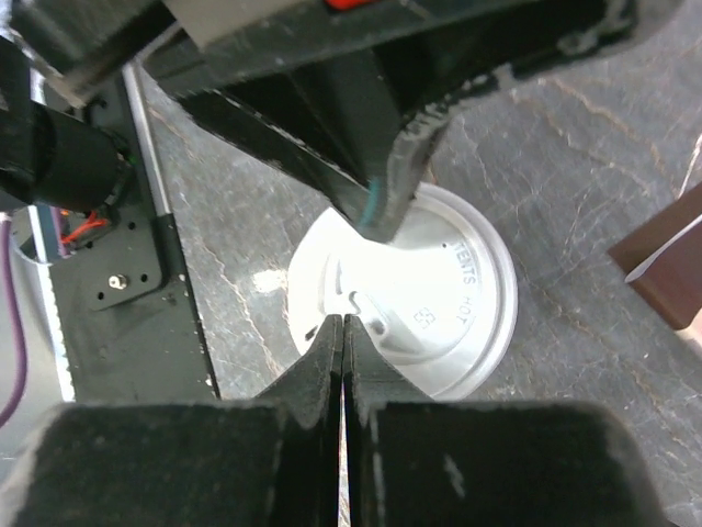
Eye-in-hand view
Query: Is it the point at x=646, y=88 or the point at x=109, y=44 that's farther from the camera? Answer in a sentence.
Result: The point at x=646, y=88 sits farther back.
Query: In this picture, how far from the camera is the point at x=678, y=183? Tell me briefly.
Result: Roughly 225 mm from the viewpoint.
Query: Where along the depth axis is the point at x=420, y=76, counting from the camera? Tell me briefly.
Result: Roughly 66 mm.
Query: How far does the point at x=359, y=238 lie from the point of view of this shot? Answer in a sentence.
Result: That's 164 mm.
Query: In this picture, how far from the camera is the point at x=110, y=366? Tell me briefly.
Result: Roughly 313 mm from the viewpoint.
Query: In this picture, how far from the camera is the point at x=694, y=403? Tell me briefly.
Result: Looks like 217 mm.
